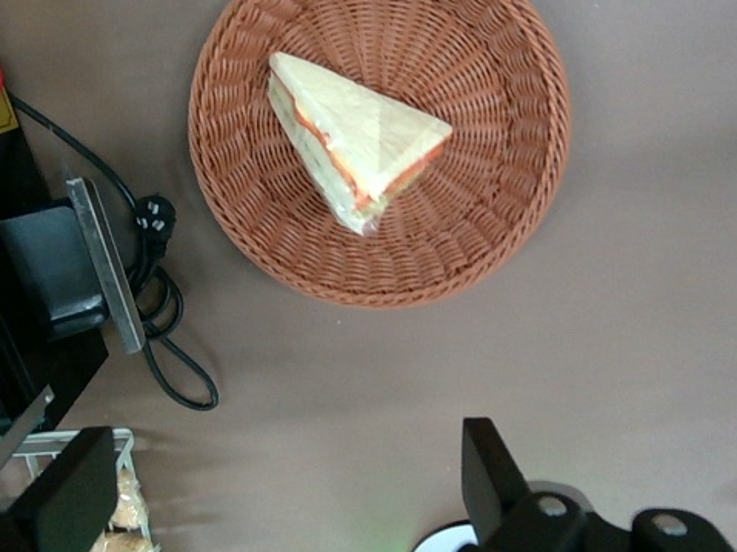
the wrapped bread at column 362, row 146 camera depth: 16.2 inches
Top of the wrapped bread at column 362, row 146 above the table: 5.1 inches
